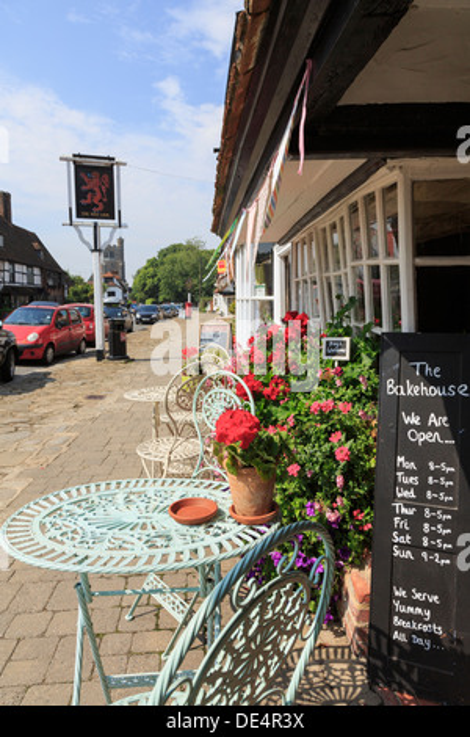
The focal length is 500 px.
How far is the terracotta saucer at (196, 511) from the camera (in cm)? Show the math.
Edge pixels: (168, 512), (218, 510)
Actual size ≈ 19.3 cm
Size in pixels = √((218 − 168)² + (512 − 510)²) = 50 px
Distance from the camera = focal length × actual size ÷ size in pixels = 500 × 19.3 ÷ 50 = 193.0 cm
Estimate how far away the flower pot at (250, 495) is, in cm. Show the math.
Edge pixels: (251, 467), (251, 517)
Actual size ≈ 18.4 cm
Size in pixels = 517 − 467 = 50 px
Distance from the camera = focal length × actual size ÷ size in pixels = 500 × 18.4 ÷ 50 = 184.0 cm
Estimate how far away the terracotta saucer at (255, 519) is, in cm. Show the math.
Edge pixels: (230, 516), (278, 513)
Actual size ≈ 17.8 cm
Size in pixels = √((278 − 230)² + (516 − 513)²) = 48 px
Distance from the camera = focal length × actual size ÷ size in pixels = 500 × 17.8 ÷ 48 = 185.4 cm
